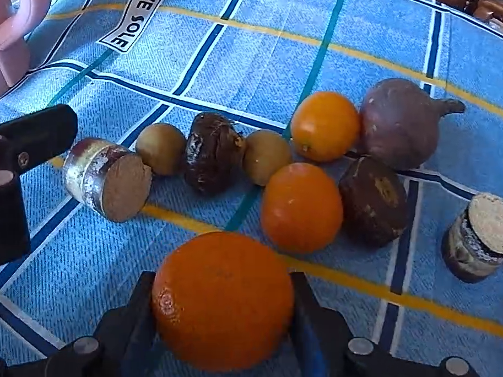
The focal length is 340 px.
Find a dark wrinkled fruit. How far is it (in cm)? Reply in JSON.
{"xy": [212, 152], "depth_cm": 14.3}
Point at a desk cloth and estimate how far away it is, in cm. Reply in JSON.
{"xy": [326, 33], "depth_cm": 21.4}
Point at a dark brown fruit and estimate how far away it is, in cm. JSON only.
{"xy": [372, 202], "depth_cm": 12.9}
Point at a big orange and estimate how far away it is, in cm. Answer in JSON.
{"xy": [223, 300], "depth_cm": 9.1}
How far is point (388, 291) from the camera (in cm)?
12.4
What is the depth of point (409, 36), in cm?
19.7
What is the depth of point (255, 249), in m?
0.104
